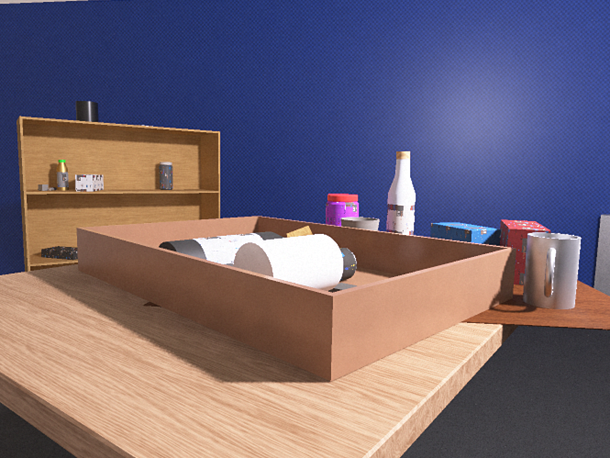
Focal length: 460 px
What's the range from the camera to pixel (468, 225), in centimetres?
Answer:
90.8 cm
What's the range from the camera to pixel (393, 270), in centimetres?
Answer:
81.5 cm
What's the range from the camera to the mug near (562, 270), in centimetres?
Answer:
61.1 cm
